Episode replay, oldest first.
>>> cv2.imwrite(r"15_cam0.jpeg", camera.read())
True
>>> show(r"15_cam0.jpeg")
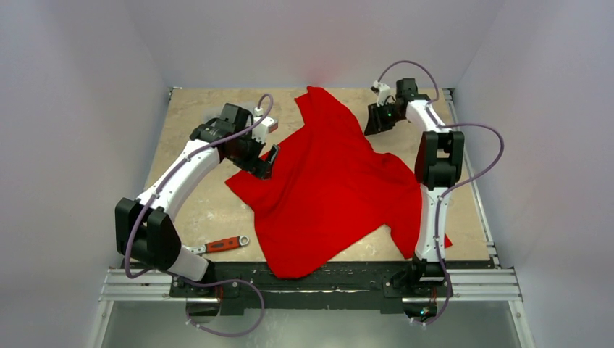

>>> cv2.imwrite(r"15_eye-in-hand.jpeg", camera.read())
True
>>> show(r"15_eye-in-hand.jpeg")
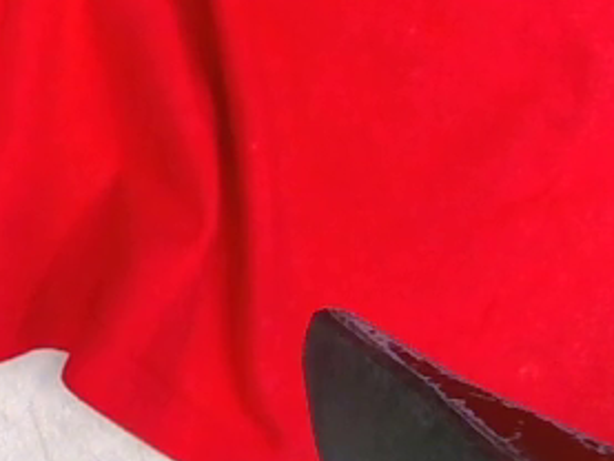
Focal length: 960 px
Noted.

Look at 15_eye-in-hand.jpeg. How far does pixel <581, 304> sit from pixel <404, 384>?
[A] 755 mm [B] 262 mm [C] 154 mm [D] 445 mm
B
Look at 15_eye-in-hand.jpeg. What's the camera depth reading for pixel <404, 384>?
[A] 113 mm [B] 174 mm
A
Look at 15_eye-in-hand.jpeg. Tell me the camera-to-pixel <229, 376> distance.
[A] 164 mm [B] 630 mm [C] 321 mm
C
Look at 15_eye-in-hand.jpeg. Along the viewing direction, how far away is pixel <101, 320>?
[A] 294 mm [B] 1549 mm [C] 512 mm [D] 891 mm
A
